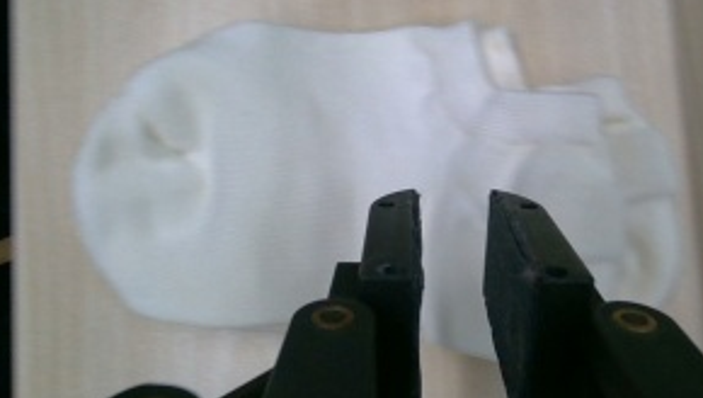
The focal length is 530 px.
Prompt: Work out how far the sock at (x=287, y=183) is from the camera's viewpoint. Give it in inches.
Response: 6.3 inches

Prompt: At what distance from the camera does the spot at pixel (x=473, y=331) appear? Give it in inches.
Response: 5.8 inches

Prompt: Estimate how far from the lens the spot at pixel (x=117, y=54) is. Give it in inches.
Response: 6.7 inches

Prompt: What's the distance to the spot at pixel (x=64, y=74) from the camera position? Give it in inches.
Response: 6.8 inches

